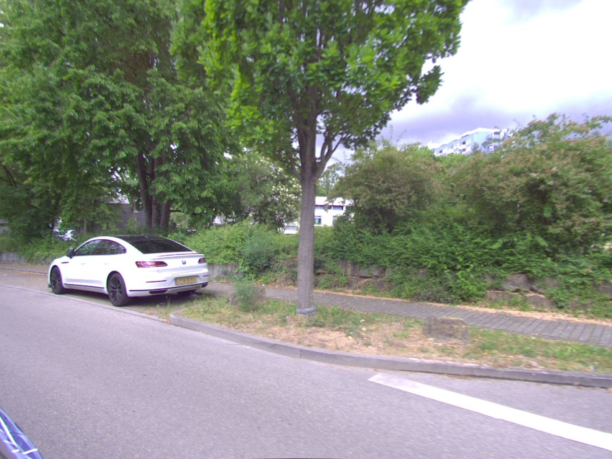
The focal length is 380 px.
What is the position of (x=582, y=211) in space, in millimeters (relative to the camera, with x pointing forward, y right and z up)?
(6302, 4520, 287)

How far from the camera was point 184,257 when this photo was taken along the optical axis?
777 cm

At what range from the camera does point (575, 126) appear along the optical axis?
23.8 feet

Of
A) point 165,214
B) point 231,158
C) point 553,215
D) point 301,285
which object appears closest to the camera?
point 553,215

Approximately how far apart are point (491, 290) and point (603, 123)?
3.83 meters

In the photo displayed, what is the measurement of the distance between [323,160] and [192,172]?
8.39 meters

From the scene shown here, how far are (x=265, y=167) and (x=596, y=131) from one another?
10383 millimetres

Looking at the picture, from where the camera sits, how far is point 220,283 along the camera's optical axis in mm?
10390

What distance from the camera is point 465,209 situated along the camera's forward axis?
25.4 ft

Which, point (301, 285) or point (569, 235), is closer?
point (569, 235)

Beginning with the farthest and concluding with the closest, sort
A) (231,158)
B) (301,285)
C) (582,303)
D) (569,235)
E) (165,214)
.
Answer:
(165,214) → (231,158) → (301,285) → (569,235) → (582,303)

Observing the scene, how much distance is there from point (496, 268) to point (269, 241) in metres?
5.85

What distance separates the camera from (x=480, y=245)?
291 inches

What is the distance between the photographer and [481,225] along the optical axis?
24.8 ft

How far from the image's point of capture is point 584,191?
6.15 m

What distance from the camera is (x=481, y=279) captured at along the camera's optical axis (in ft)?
23.5

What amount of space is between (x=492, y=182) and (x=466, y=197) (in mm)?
682

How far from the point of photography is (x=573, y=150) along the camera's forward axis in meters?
6.51

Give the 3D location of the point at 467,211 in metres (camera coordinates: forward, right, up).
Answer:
(7.92, 3.33, 0.36)

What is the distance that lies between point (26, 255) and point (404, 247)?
1858 centimetres

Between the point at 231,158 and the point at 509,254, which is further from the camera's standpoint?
the point at 231,158

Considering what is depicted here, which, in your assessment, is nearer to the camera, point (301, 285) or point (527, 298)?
point (527, 298)

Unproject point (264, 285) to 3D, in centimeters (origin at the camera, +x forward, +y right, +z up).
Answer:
(994, -110, -142)
